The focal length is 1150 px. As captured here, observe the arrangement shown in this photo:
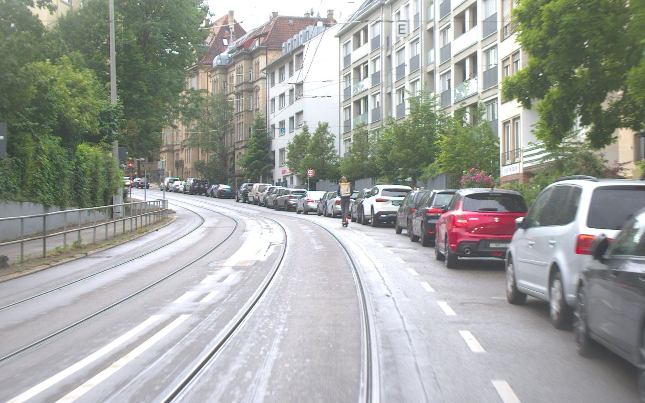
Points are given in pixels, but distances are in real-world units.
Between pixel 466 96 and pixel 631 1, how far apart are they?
47.4m

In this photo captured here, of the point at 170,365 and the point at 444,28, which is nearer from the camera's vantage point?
the point at 170,365

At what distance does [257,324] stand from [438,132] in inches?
2056

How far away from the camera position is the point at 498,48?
61862 millimetres

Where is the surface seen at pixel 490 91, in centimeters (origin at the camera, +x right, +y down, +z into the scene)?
(936, -575, 6319)

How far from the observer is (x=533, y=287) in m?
14.1

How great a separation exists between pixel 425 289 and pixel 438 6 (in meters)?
61.5

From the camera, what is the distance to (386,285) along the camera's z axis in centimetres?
1740

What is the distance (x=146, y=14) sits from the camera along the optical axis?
7953 centimetres

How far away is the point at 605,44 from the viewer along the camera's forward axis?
20.4 meters

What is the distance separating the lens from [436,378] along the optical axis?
9.08m

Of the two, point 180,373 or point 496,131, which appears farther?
point 496,131

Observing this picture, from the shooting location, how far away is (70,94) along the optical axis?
34.9m

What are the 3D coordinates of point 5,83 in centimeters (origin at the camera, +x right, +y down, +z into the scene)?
(-785, -282, 2867)

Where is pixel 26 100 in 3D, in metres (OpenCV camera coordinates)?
(-7.89, -2.59, 30.90)

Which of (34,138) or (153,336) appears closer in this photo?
(153,336)

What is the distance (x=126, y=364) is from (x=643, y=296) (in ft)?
14.5

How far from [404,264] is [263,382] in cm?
1368

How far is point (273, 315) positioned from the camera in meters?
13.3

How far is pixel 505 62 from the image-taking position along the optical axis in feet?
200

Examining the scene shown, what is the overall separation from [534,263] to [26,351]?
628 centimetres

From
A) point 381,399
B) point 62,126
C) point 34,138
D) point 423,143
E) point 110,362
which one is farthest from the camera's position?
point 423,143

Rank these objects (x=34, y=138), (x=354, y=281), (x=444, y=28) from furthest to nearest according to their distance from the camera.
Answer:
1. (x=444, y=28)
2. (x=34, y=138)
3. (x=354, y=281)
